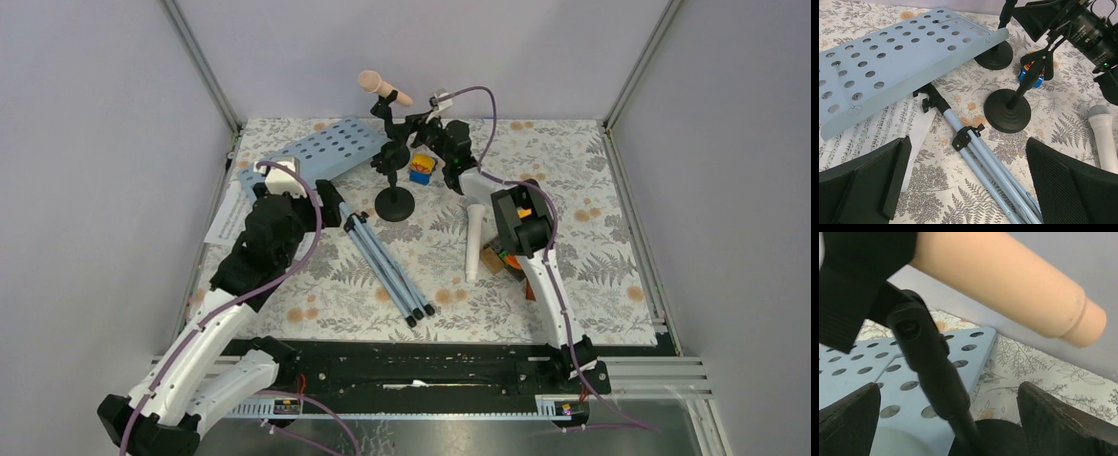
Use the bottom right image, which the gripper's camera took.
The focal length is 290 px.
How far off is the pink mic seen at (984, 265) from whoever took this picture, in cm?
11.7 cm or so.
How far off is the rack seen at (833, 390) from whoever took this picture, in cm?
33.9 cm or so.
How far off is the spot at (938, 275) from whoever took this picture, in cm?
11.8 cm or so.
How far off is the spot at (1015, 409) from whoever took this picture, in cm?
30.1 cm or so.
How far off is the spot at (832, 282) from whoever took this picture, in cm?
11.6 cm or so.
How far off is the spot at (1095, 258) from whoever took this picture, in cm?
23.5 cm or so.
